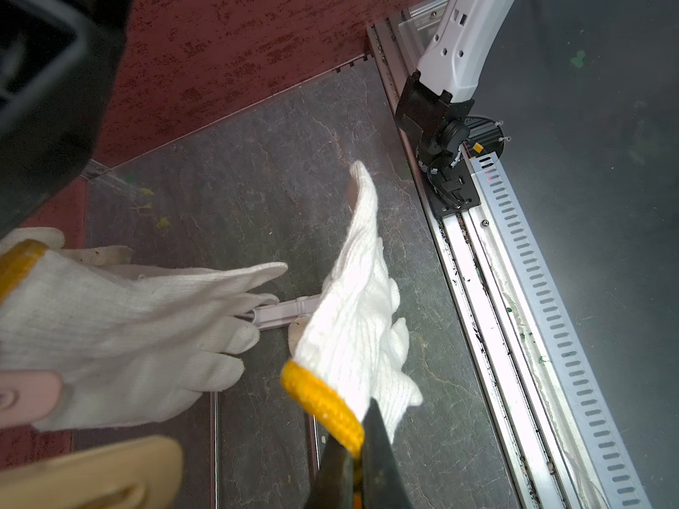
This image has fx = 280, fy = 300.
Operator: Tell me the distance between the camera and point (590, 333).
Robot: 35.3 centimetres
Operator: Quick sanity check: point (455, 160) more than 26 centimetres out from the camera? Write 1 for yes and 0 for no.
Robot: 1
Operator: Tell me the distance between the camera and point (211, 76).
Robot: 61.1 centimetres
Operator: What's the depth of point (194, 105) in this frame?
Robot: 66.3 centimetres
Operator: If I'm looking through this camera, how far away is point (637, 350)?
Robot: 33.4 centimetres
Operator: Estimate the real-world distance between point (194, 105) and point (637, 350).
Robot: 88.0 centimetres
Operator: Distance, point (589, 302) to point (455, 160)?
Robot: 26.2 centimetres
